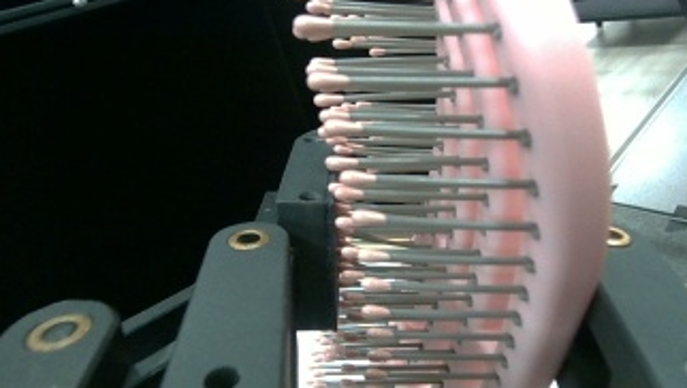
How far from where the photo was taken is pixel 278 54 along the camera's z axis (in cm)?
128.5

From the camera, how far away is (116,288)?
3.786 ft

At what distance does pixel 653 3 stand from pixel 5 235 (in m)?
3.268

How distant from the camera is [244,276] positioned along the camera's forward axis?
6.7 cm

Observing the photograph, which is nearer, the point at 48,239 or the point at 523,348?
the point at 523,348

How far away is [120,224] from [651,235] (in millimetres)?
1539

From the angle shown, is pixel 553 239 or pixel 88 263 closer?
pixel 553 239

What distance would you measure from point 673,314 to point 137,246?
123.9 centimetres

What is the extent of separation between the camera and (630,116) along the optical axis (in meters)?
2.091

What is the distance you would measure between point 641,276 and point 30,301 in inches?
48.97

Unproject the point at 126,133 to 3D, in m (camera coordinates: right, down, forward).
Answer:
(-0.499, -0.142, 1.094)

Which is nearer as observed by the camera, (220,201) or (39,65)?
(39,65)

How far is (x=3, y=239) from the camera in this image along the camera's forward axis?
3.273 ft

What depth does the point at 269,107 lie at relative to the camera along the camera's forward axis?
4.278ft

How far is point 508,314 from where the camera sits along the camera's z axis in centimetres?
7.0

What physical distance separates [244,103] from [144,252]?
1.496 ft

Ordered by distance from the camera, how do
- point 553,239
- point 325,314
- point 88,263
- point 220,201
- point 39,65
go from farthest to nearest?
point 220,201 → point 88,263 → point 39,65 → point 325,314 → point 553,239

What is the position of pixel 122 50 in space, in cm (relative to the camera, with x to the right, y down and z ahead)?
(-49.1, -32.2, 104.7)

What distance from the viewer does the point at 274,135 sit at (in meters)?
1.329

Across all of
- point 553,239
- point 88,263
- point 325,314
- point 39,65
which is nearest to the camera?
point 553,239

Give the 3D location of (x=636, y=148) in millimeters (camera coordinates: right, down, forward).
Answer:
(1224, -191, 1854)

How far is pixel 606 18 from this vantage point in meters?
2.810

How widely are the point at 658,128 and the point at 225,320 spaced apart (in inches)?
92.51
